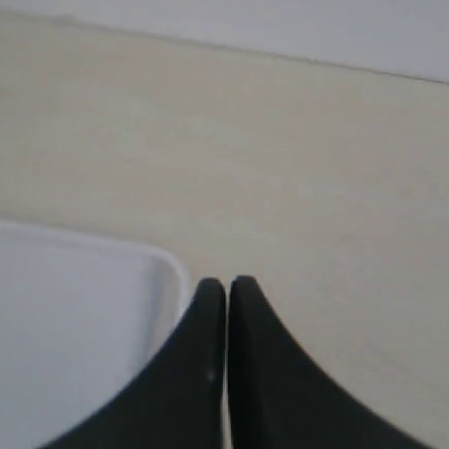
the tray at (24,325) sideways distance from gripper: Left by 131 mm
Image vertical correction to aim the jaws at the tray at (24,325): Down
